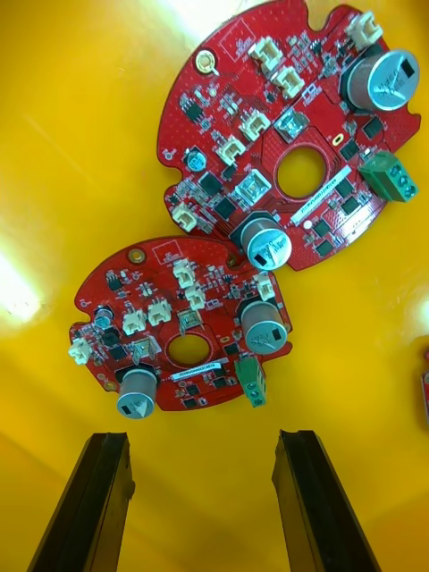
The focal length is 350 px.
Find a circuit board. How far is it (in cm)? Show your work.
Position in the image: (196, 126)
Edge pixels: (176, 79), (365, 161)
Size in the image = √((365 − 176)² + (161 − 79)²) = 206 px
True size ≈ 7.3 cm
Distance = focal length × true size / size in the image = 350 × 7.3 / 206 = 12.4 cm
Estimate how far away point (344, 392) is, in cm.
17.0
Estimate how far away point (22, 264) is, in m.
0.148
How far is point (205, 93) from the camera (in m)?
0.113
